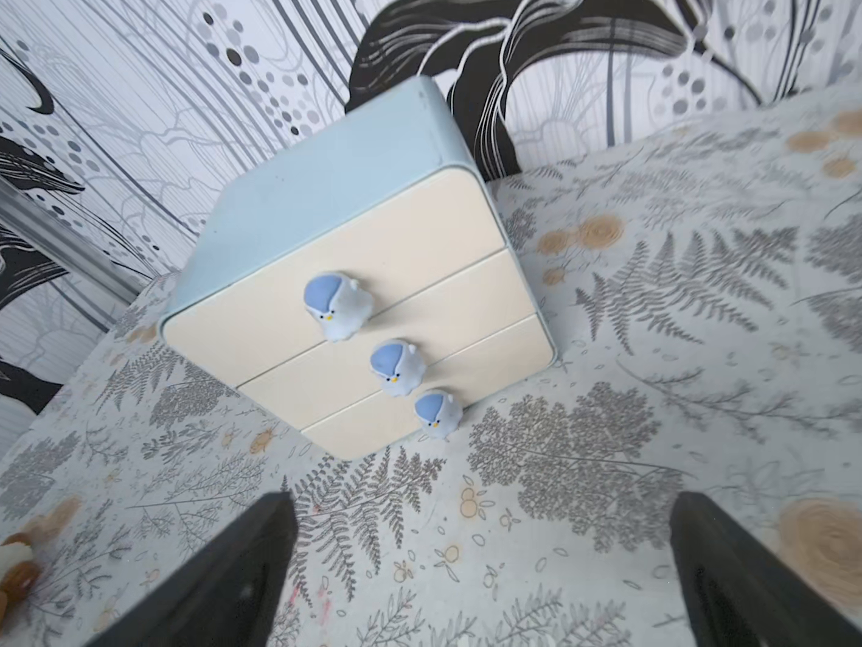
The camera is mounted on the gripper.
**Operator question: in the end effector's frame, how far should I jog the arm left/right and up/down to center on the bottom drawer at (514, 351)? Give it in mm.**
It's 19 mm to the right and 67 mm down in the gripper's frame.

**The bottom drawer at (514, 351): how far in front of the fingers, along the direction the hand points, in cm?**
Looks like 15.5 cm.

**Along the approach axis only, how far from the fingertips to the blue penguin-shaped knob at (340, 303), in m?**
It's 0.096 m.

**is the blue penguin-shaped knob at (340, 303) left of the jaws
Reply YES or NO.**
YES

